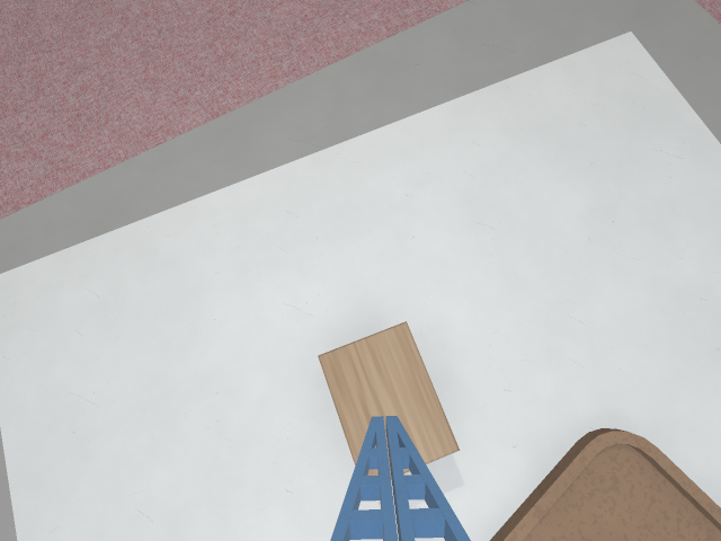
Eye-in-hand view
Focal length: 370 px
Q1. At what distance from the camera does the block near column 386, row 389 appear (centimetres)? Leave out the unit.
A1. 19.4

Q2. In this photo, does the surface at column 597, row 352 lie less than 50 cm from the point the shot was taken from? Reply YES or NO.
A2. YES

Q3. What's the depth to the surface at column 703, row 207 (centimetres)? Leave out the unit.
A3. 27.6

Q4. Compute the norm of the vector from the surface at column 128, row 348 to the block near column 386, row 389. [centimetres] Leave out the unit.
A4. 18.7

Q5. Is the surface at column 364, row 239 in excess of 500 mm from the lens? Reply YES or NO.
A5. NO

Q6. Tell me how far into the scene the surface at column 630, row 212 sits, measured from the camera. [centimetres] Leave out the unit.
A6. 27.7

